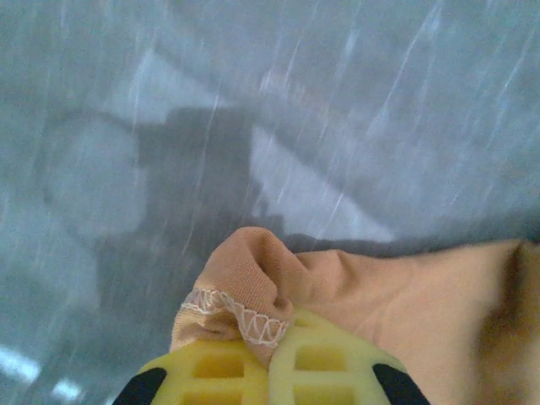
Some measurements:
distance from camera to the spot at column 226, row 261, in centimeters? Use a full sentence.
The spot at column 226, row 261 appears at a camera distance of 7.7 centimeters.

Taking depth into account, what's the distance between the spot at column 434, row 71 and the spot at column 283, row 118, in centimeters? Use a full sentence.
Between the spot at column 434, row 71 and the spot at column 283, row 118, the distance is 4.9 centimeters.

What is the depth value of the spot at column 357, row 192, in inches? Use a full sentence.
The spot at column 357, row 192 has a depth from the camera of 4.0 inches.

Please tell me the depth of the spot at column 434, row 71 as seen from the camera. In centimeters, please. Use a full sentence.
Seen from the camera, the spot at column 434, row 71 lies at a depth of 10.0 centimeters.

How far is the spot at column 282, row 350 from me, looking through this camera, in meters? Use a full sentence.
The camera sees the spot at column 282, row 350 at a depth of 0.068 meters.

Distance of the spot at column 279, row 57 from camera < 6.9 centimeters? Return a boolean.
False

